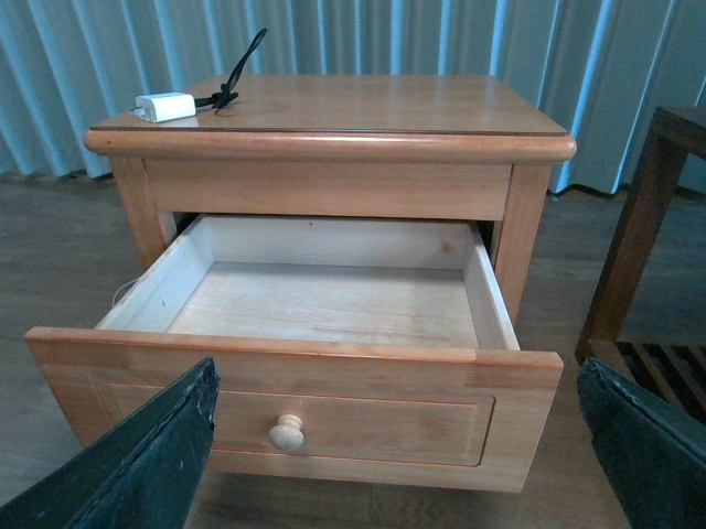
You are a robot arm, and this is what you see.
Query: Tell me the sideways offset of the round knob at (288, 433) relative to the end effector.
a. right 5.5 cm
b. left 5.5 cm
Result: b.
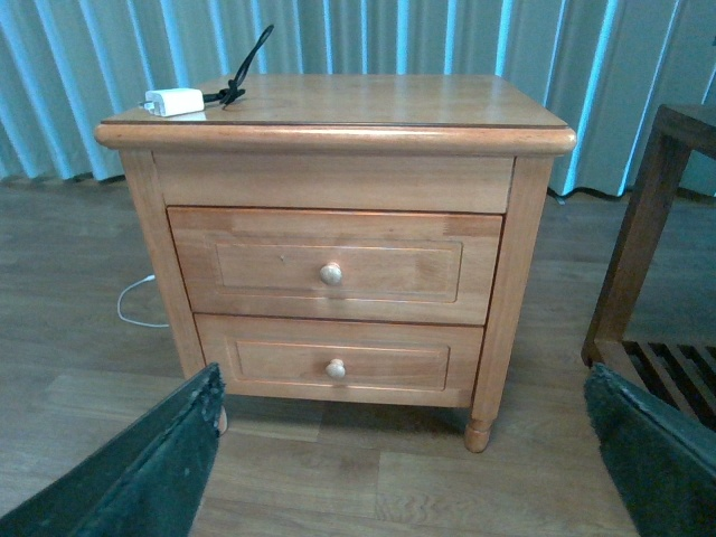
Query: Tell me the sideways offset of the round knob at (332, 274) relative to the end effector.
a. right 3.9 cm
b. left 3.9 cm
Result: b.
